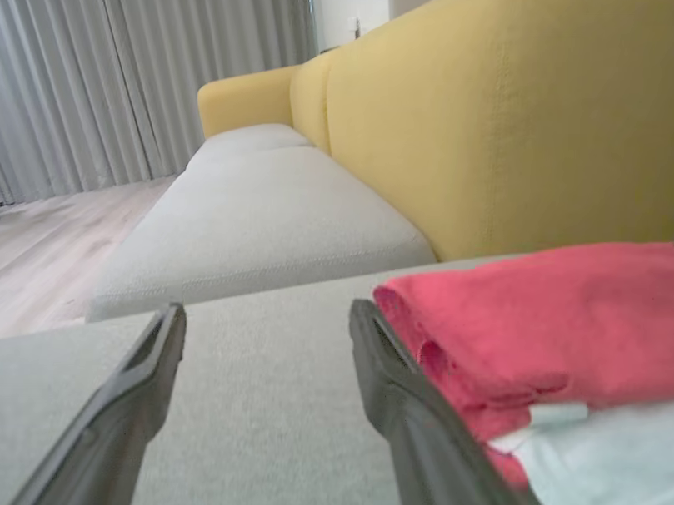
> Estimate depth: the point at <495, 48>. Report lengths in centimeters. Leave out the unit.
53.4
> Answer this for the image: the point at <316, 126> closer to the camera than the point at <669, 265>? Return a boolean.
False
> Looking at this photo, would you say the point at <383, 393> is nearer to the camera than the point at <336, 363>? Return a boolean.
True
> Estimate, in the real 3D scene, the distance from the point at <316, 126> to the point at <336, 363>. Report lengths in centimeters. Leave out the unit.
157.1
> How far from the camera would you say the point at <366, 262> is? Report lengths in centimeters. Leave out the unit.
61.6
